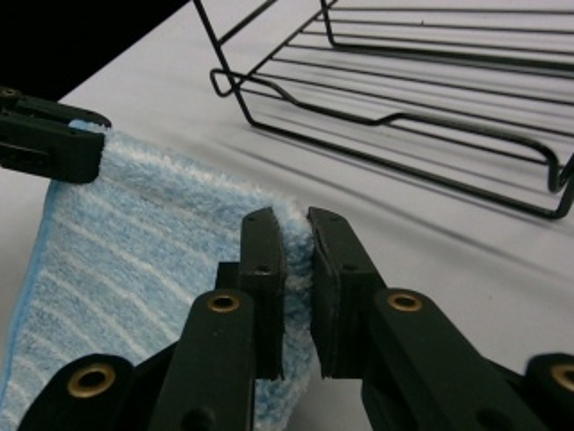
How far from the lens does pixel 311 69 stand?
0.314 metres

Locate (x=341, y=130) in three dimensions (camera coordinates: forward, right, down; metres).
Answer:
(0.258, 0.035, -0.056)

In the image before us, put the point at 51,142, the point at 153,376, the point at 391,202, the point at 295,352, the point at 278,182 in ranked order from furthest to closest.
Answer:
1. the point at 278,182
2. the point at 391,202
3. the point at 51,142
4. the point at 295,352
5. the point at 153,376

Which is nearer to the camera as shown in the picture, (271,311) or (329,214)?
(271,311)

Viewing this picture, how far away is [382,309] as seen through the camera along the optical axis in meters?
0.068

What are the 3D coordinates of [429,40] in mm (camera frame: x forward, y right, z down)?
(291, 103, -128)

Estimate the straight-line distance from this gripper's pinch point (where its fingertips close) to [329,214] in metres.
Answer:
0.013

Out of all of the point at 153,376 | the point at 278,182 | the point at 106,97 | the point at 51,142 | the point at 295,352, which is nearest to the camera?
the point at 153,376

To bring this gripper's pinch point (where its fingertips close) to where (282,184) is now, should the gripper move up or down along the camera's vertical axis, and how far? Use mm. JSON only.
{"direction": "up", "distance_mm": 26}

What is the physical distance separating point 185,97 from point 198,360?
1.080 feet

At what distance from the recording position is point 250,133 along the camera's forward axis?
0.285 meters

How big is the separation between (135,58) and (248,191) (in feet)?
1.316

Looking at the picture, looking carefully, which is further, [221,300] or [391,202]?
[391,202]

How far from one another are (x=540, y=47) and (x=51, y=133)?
0.924 ft

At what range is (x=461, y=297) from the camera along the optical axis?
0.553ft

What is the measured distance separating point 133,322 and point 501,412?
130 mm

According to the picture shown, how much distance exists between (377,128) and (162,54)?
11.57 inches

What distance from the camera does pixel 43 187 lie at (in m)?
0.323

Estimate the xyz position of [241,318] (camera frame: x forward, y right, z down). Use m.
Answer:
(0.065, -0.008, 0.017)

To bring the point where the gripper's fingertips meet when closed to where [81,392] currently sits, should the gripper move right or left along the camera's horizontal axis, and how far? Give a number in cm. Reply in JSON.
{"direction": "left", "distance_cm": 2.7}

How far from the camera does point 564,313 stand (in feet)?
0.508

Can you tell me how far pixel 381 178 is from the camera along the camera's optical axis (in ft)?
0.730

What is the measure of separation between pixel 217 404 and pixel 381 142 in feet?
0.704

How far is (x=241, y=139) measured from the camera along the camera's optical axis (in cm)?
28.3

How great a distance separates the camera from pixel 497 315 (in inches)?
6.32

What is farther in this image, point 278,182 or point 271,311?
point 278,182

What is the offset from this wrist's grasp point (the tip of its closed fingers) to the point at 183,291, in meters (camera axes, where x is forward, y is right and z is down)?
(0.020, -0.036, 0.020)
